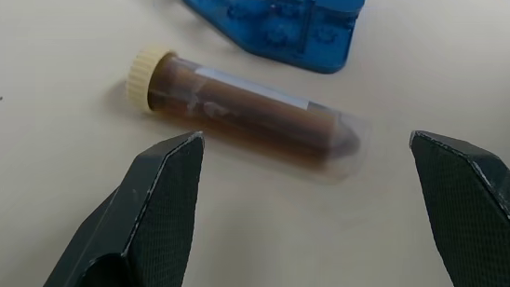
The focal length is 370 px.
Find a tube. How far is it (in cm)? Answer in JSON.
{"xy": [295, 129], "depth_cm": 17.0}
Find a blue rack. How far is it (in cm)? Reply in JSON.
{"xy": [288, 7], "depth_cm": 22.7}
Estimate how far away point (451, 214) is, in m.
0.08
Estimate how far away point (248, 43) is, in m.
0.23
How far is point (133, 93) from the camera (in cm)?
18.1
